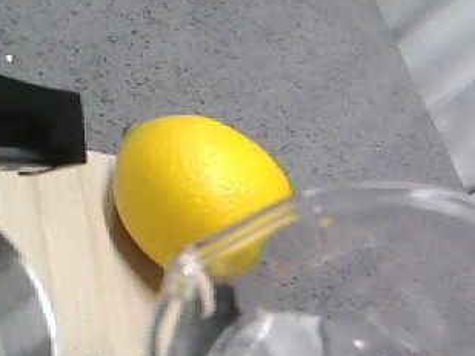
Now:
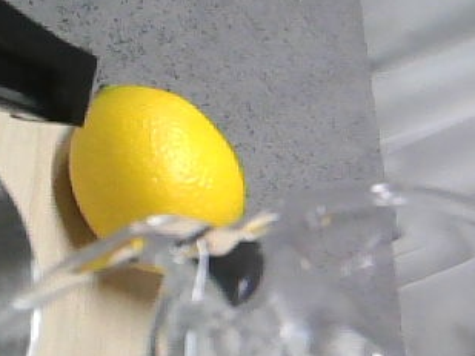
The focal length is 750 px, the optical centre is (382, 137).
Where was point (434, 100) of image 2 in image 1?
[465, 47]
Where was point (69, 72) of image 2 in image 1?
[54, 113]
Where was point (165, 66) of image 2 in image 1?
[188, 95]
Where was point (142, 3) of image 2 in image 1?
[148, 42]
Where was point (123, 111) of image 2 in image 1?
[151, 144]
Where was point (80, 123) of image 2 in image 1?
[81, 159]
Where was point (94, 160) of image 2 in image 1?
[137, 199]
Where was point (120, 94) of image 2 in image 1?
[144, 130]
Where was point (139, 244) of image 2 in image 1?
hidden
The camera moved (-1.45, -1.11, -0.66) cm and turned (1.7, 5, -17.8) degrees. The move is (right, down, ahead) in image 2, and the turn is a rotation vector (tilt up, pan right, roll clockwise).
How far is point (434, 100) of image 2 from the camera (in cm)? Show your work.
Same point in image 1: (465, 47)
Lens distortion: small
Corrected for the turn = (465, 47) rotated by (-1.7, -5, 17.8) degrees = (420, 89)
Parallax in x = 420 − 434 = -14 px
Pixels from centre = 420 − 382 = 38 px
Depth = (focal length × move right − pixels from centre × move ahead) ÷ parallax = (750 × (-1.45) − 38 × (-0.66)) ÷ (-14) = (-1087.5 − (-25.08)) ÷ (-14) = -1062.42 ÷ (-14) = 75.9 cm
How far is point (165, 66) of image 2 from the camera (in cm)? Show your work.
Same point in image 1: (188, 95)
Lens distortion: small
Corrected for the turn = (188, 95) rotated by (-1.7, -5, 17.8) degrees = (137, 47)
Parallax in x = 137 − 165 = -28 px
Pixels from centre = 137 − 382 = -245 px
Depth = (focal length × move right − pixels from centre × move ahead) ÷ parallax = (750 × (-1.45) − (-245) × (-0.66)) ÷ (-28) = (-1087.5 − 161.7) ÷ (-28) = -1249.2 ÷ (-28) = 44.6 cm
